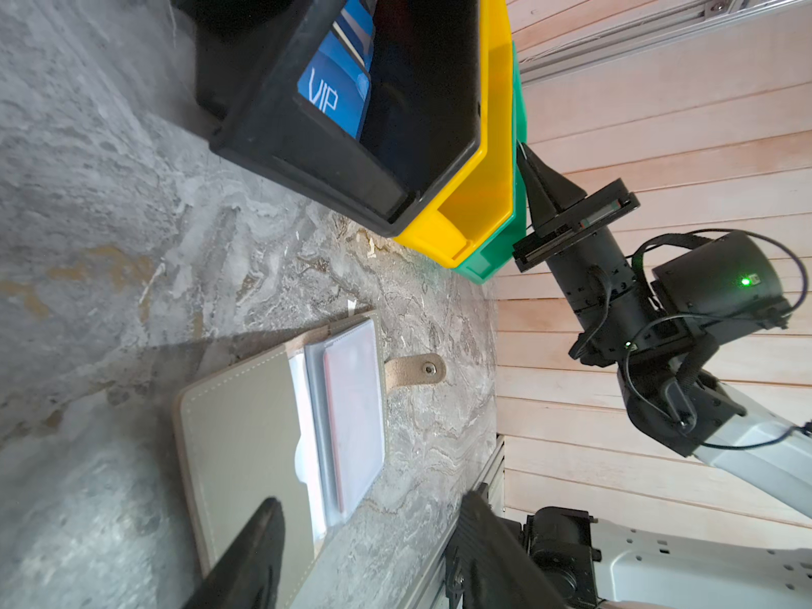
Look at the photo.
Q: Calculate the gripper-frame translation, excluding approach, that aligns the gripper with the yellow bin at (470, 207). Answer in a sentence.
A: The move is 9.0 cm to the right and 3.3 cm up.
Q: Distance between end-effector fingertips and the black bin at (375, 177)? Tell me briefly.
A: 13.0 cm from the fingertips.
Q: How far to go forward till I'm level with the yellow bin at (470, 207)? Answer in a sentence.
A: It's 24.1 cm.
